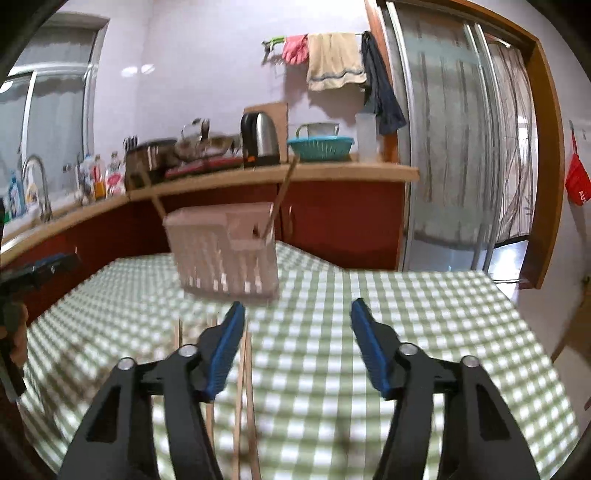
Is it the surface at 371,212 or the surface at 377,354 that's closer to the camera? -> surface at 377,354
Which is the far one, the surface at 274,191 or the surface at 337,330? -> surface at 274,191
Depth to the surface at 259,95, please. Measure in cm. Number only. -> 104.3
